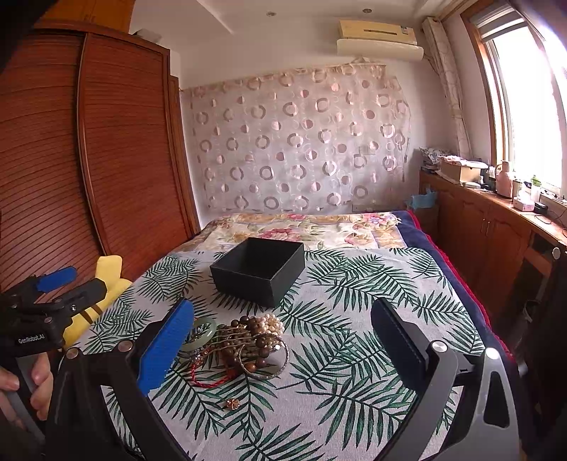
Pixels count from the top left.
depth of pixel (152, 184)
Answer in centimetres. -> approximately 109.8 cm
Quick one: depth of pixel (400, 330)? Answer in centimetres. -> approximately 7.4 cm
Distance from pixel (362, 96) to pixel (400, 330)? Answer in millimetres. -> approximately 2242 mm
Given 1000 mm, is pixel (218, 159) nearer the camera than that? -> no
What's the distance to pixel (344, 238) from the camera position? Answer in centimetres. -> approximately 119.5 cm
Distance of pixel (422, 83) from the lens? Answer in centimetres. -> approximately 144.2 cm
